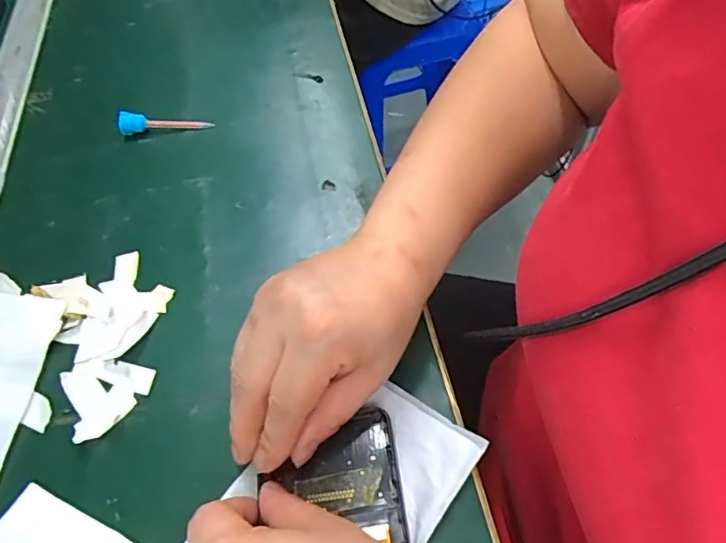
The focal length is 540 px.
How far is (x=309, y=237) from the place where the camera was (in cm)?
38.1

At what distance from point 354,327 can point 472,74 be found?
0.638 ft

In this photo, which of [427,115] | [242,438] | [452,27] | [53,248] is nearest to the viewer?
[242,438]

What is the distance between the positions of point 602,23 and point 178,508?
325 millimetres

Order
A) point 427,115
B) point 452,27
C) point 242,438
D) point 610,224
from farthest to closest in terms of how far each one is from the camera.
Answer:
point 452,27
point 427,115
point 242,438
point 610,224

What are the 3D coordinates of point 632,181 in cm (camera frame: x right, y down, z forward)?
(9.9, -3.3, 19.9)

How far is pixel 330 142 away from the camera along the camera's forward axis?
1.421 ft

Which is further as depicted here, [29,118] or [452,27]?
[452,27]

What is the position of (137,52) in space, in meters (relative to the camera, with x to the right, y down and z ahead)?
(-0.224, -0.217, 0.536)

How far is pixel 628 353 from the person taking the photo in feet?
0.606

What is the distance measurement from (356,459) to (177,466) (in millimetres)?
100

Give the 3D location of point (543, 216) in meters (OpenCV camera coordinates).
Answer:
(0.088, -0.027, 0.263)

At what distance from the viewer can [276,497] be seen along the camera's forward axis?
253mm

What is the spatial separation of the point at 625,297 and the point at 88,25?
59.2cm

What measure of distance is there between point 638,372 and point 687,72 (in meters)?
0.101

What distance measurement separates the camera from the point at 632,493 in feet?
0.592

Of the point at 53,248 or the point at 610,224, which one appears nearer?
the point at 610,224

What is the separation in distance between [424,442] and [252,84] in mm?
351

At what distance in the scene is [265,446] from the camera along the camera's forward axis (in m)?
0.267

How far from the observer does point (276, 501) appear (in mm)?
250

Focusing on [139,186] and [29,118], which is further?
[29,118]

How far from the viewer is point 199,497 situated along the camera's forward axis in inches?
11.27

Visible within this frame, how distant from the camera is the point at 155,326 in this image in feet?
1.123
